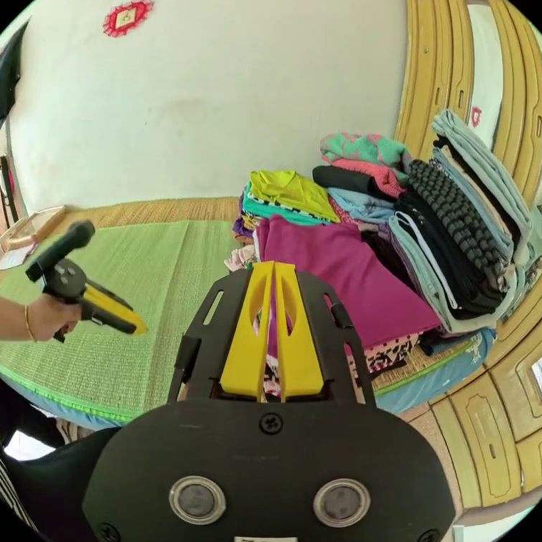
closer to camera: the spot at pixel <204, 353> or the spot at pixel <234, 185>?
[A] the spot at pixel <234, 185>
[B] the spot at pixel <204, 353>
B
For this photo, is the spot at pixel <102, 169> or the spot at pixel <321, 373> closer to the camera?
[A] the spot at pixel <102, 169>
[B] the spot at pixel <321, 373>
B
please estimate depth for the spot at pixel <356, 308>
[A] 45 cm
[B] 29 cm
B
